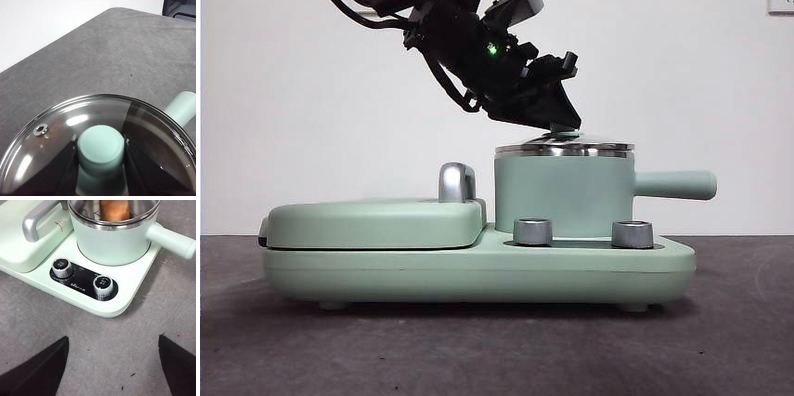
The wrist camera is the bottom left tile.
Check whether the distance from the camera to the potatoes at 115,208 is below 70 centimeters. yes
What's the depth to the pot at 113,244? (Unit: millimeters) 303 millimeters
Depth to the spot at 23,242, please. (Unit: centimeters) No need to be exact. 35 centimeters
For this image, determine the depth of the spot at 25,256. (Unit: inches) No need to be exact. 13 inches
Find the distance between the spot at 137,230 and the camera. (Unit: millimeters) 288 millimeters
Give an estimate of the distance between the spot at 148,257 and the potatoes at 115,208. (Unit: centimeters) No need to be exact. 11 centimeters
